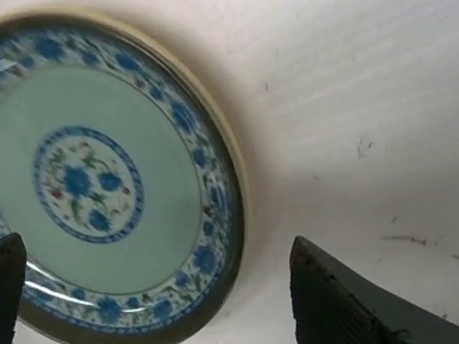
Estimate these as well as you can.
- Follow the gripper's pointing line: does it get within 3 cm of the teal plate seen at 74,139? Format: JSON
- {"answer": false}
